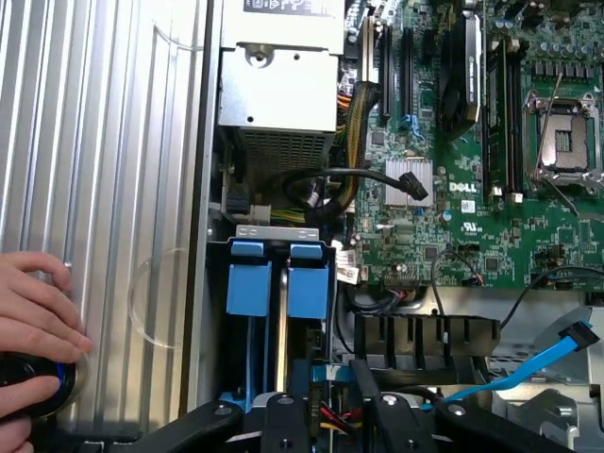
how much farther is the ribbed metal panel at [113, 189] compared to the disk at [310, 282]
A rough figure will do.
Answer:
16 cm
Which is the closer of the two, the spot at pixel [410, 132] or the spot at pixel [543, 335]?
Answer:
The spot at pixel [543, 335]
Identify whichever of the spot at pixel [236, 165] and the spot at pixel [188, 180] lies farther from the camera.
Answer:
The spot at pixel [188, 180]
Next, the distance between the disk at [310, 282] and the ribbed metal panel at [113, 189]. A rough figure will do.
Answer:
25 cm
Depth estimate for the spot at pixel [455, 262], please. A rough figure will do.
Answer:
34 cm
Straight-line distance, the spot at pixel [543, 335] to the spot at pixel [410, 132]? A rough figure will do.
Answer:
21 cm
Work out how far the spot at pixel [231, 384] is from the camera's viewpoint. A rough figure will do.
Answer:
24 cm
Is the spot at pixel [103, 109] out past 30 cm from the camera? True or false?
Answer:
True
